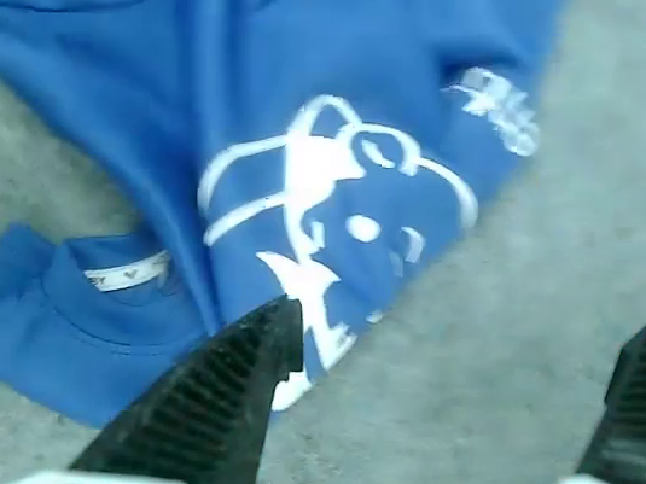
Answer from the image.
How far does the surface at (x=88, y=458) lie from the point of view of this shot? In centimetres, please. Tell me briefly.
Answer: Measured from the camera, the surface at (x=88, y=458) is 8.4cm away.
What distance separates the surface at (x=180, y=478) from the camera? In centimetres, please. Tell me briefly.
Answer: From the lens, the surface at (x=180, y=478) is about 8.2cm away.
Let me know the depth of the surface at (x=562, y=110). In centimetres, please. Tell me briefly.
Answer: The surface at (x=562, y=110) has a depth from the camera of 23.9cm.
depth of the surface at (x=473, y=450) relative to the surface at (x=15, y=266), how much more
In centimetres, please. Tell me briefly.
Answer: How much farther the surface at (x=473, y=450) is than the surface at (x=15, y=266) from the camera: 3.8cm.
